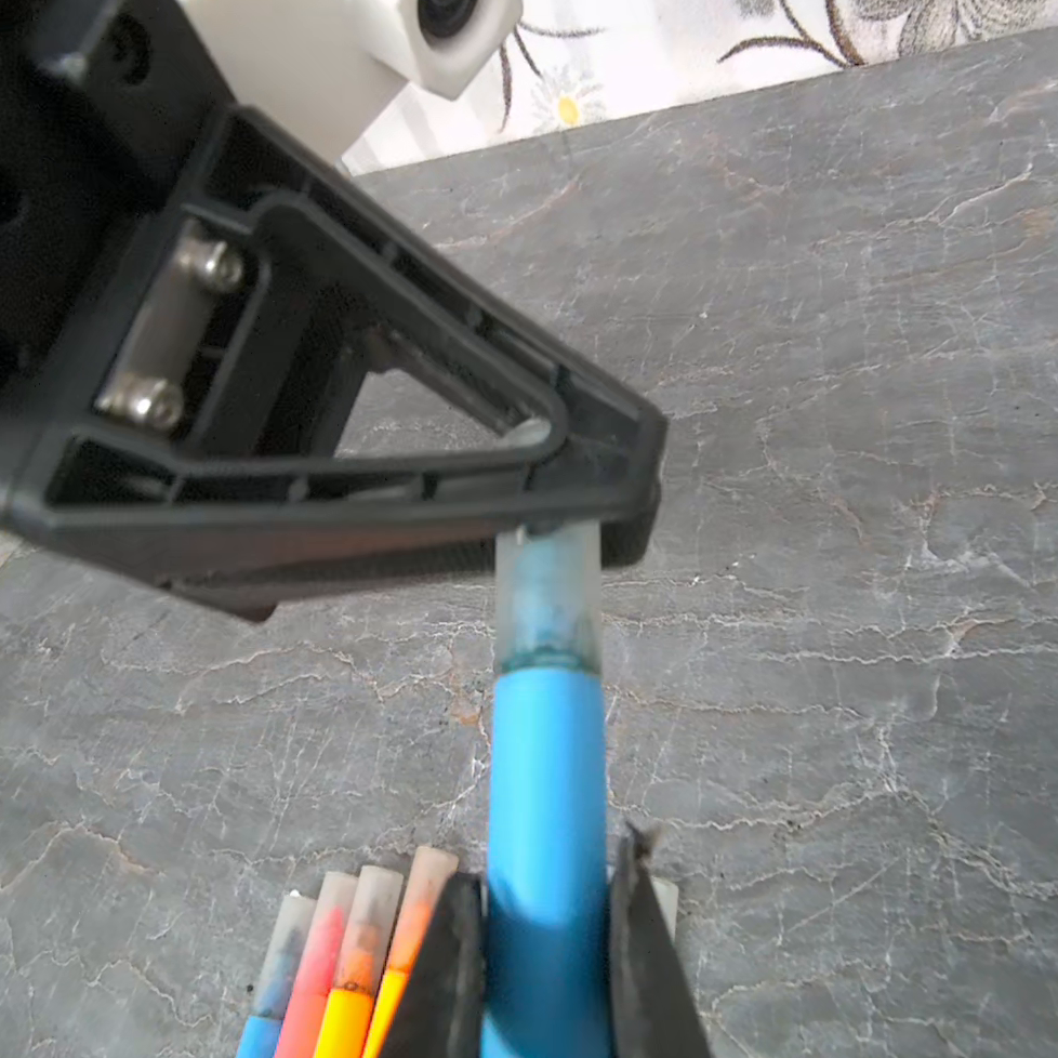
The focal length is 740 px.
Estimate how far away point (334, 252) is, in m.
0.112
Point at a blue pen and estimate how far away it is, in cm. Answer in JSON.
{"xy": [547, 781], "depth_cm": 8.6}
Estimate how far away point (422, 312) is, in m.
0.110
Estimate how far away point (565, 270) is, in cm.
45.1
